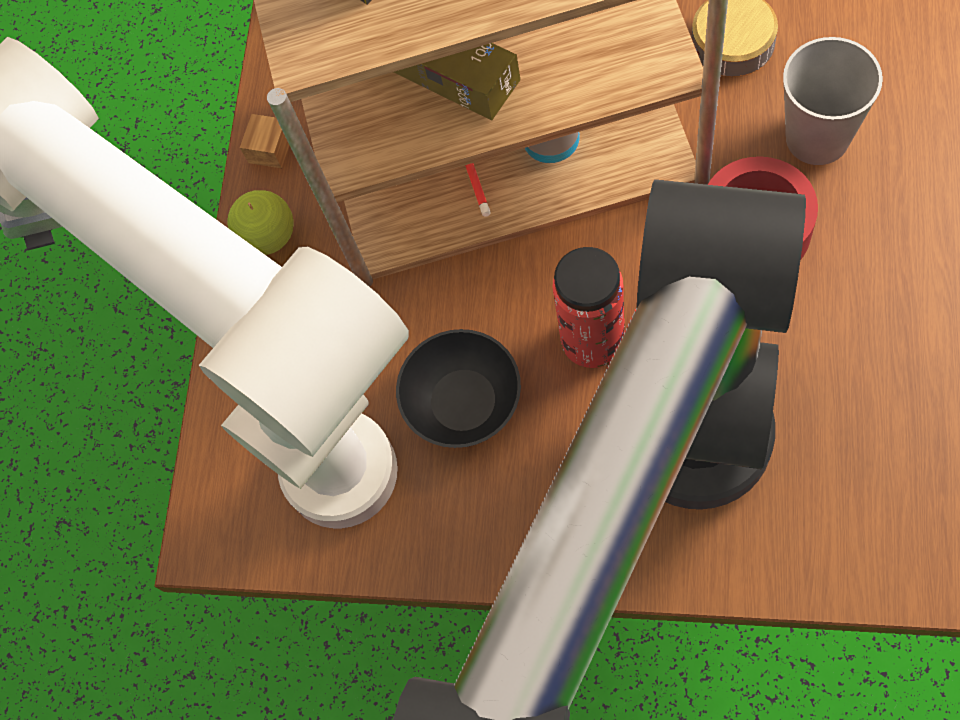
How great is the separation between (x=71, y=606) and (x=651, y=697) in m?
0.836

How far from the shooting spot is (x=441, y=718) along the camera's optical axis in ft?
2.817

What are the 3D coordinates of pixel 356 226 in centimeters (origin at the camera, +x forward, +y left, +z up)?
(126.6, 12.4, 13.4)

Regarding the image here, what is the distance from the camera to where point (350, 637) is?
1.758 m

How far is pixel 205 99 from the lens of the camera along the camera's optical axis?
83.30 inches

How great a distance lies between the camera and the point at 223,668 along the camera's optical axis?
1764mm

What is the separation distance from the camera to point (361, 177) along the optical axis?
110.0 centimetres

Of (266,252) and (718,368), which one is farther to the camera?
(266,252)

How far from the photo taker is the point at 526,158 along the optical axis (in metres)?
1.272

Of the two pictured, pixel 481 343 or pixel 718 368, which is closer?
pixel 718 368

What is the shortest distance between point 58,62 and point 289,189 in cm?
107.8

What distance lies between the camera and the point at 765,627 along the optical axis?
5.569 ft

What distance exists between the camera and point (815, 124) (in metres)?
1.160

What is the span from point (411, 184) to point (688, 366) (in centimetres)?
46.6

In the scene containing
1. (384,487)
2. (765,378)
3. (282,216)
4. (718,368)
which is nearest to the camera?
(718,368)

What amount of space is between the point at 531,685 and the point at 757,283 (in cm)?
32.7

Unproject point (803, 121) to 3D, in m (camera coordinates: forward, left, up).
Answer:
(1.168, -0.299, 0.221)
